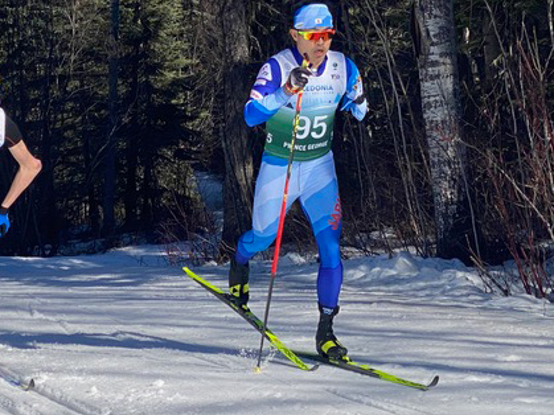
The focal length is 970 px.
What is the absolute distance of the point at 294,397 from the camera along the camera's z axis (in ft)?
18.7

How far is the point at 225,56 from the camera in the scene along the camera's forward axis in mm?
15042

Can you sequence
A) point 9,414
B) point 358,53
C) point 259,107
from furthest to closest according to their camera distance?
point 358,53
point 259,107
point 9,414

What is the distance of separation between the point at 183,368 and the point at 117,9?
70.2ft

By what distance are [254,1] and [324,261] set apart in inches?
471

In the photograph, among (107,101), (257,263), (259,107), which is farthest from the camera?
(107,101)

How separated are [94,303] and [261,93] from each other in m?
4.12

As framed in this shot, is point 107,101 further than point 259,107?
Yes

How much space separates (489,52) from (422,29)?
35.5 feet

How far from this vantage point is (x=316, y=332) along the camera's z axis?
732 cm

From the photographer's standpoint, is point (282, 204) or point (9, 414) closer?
point (9, 414)

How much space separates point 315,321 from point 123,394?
2.86m

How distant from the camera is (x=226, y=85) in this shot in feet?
48.9

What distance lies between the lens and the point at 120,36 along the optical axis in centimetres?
2840

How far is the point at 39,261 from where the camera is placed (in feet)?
54.3

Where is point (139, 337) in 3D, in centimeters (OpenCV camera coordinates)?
(-111, 105, 784)

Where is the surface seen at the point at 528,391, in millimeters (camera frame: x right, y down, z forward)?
(1419, 1042, 5657)

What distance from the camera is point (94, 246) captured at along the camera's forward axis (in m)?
24.9

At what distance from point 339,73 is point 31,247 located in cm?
1941

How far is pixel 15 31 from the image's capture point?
86.4 feet

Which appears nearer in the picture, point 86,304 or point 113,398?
point 113,398

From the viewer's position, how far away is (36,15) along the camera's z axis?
25.9 meters

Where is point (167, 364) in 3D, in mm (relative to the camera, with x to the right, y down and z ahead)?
(-752, 1073, 6695)
